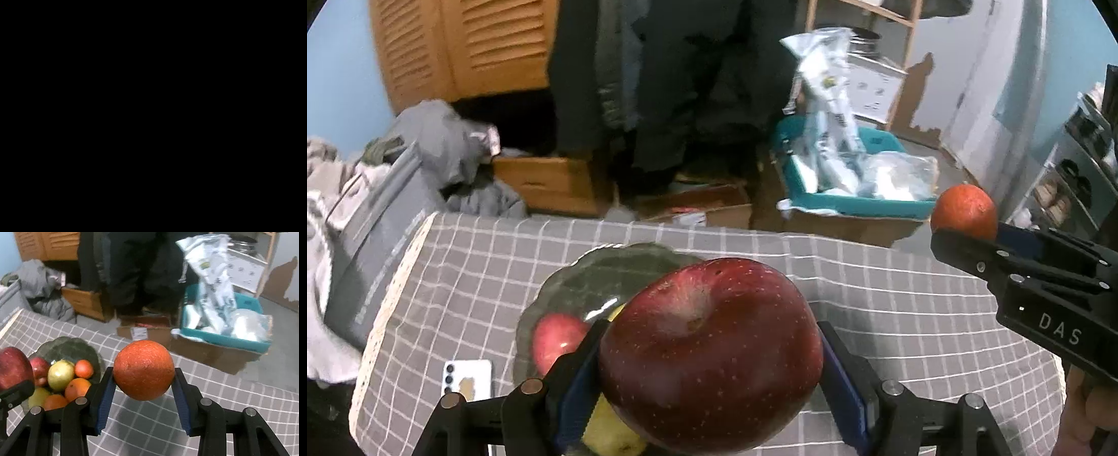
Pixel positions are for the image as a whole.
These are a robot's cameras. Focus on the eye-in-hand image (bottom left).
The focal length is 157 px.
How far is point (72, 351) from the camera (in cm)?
39.9
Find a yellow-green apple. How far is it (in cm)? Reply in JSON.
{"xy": [60, 374], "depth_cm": 30.0}
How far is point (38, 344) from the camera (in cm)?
42.5
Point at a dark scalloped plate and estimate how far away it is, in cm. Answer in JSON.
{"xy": [88, 348], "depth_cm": 37.5}
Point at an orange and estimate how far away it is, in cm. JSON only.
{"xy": [144, 369], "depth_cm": 9.3}
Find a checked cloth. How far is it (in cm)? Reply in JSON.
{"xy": [150, 435], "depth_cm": 25.8}
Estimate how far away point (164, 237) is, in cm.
46.7
